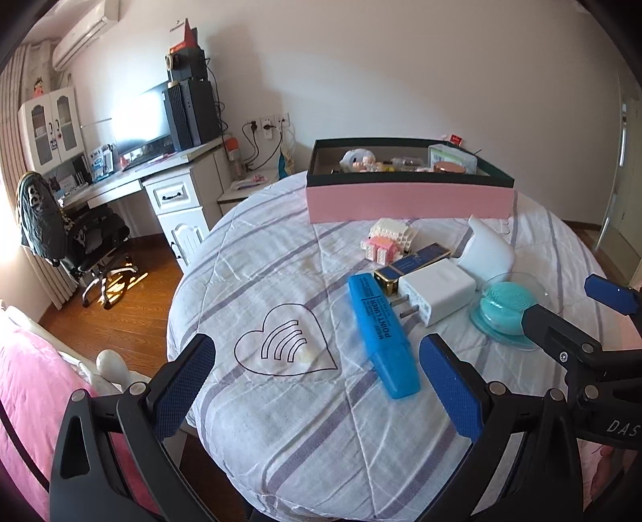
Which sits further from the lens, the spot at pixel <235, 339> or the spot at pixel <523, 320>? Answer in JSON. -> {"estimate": "spot at pixel <235, 339>"}
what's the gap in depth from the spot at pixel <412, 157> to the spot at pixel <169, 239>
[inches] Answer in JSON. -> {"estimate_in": 28.1}
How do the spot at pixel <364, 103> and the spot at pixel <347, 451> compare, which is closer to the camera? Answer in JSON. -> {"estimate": "spot at pixel <347, 451>"}
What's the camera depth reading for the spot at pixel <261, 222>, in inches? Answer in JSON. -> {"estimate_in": 11.8}
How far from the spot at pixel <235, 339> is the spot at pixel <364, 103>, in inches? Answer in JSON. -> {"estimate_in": 57.2}
